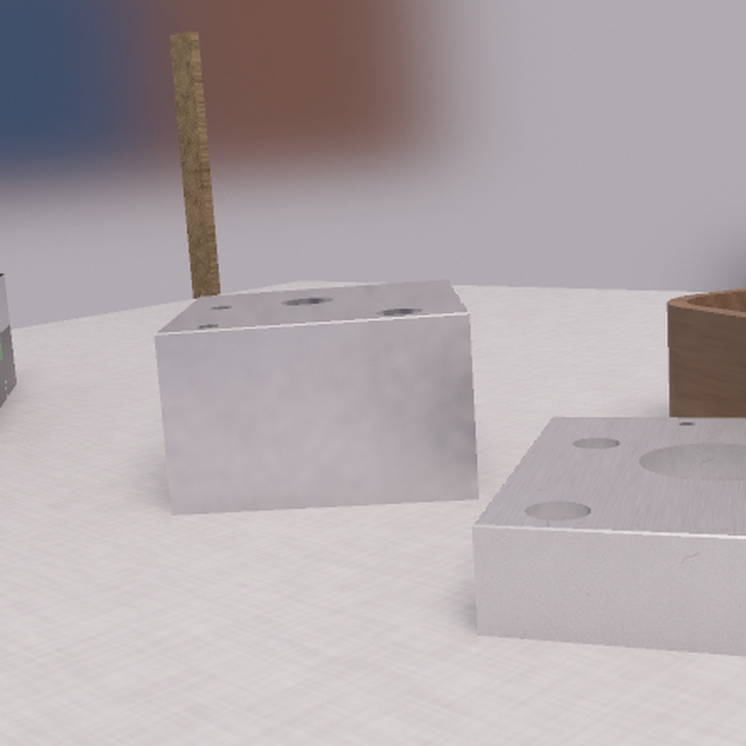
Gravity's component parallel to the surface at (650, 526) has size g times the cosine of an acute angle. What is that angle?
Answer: About 88 degrees
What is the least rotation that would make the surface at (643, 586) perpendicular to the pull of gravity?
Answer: About 90 degrees
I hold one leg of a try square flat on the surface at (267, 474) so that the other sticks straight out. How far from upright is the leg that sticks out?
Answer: About 90 degrees
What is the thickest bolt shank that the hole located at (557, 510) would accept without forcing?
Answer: About 0.6 inches
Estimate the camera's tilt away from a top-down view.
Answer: About 80 degrees
